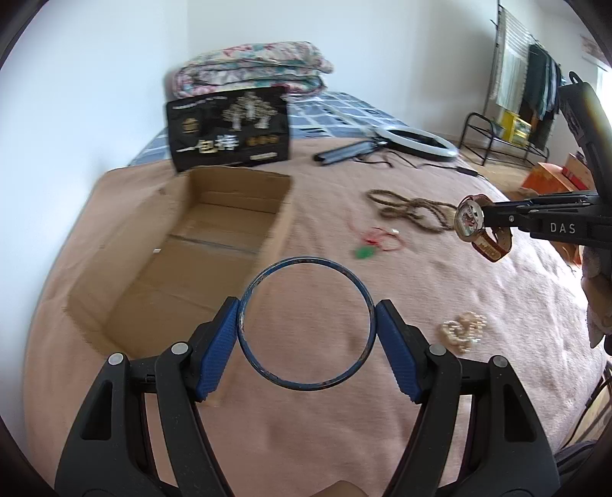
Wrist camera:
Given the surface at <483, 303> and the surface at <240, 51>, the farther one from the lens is the surface at <240, 51>.
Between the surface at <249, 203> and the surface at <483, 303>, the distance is 33.0cm.
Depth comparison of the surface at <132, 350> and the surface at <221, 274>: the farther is the surface at <221, 274>.
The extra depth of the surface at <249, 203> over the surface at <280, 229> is 8.6cm.
